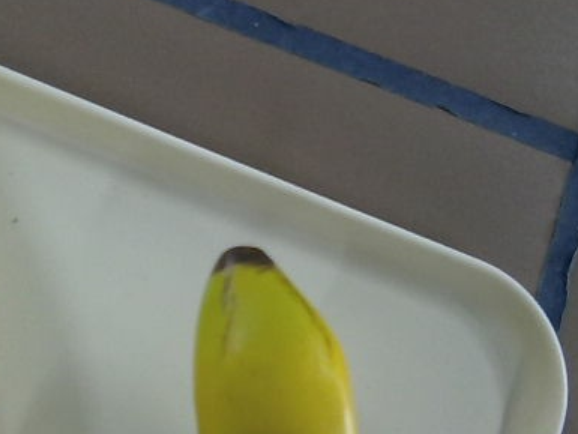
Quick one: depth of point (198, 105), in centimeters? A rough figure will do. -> Around 20 cm
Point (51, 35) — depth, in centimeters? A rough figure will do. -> Around 20 cm
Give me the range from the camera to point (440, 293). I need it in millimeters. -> Around 198 mm
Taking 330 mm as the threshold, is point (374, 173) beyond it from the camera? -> No
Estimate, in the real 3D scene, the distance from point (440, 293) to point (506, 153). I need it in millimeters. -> Around 50 mm
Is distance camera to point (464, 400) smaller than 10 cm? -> No
